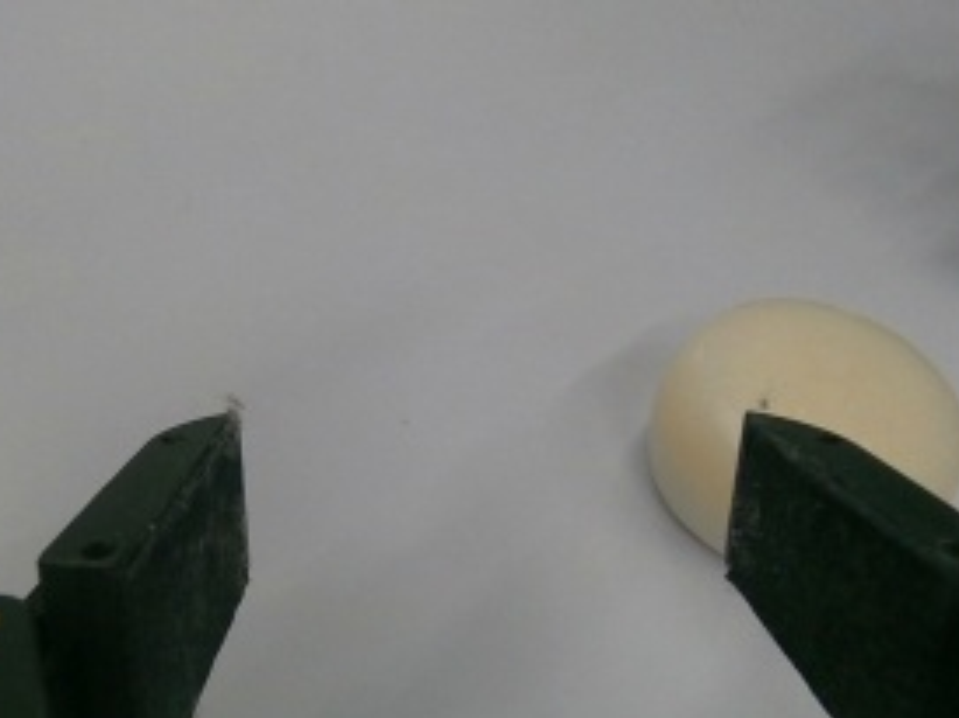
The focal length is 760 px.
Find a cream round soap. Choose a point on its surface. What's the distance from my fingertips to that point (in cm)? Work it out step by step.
Where the fingertips would meet: pixel (474, 471), depth ≈ 11.4 cm
Cream round soap: pixel (792, 359), depth ≈ 17.6 cm
Ahead = object depth - fingertip depth = 17.6 - 11.4 = 6.2 cm
Right of the fingertips ≈ 8.0 cm
Down from the fingertips ≈ -2.2 cm
Total distance = sqrt(ahead^2 + right^2 + down^2) = sqrt(6.2^2 + 8.0^2 + (-2.2)^2) = 10.4 cm
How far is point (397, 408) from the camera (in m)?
0.20
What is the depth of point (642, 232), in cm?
25.4
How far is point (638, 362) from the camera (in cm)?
21.9
